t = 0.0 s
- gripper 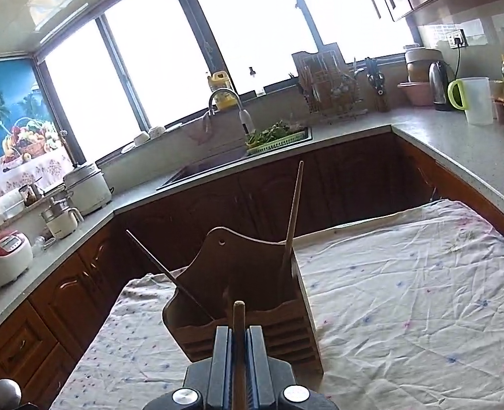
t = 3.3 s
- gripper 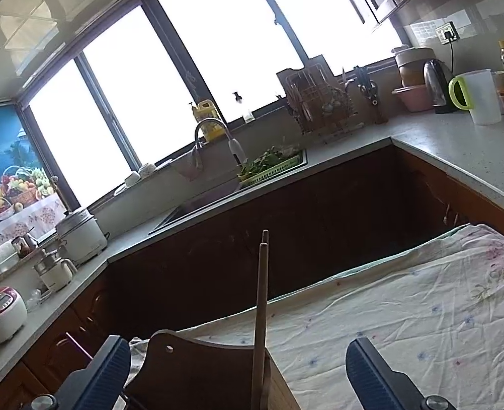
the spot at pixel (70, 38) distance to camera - 179 cm
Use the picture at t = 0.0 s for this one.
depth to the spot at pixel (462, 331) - 29 cm
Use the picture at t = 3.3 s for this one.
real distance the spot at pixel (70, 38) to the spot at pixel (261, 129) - 163 cm
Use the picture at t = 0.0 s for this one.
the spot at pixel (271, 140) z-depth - 147 cm
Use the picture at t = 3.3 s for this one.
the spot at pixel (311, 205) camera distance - 121 cm
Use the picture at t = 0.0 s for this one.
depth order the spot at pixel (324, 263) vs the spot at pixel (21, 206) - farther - The spot at pixel (21, 206)
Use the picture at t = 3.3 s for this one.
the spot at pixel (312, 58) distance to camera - 148 cm
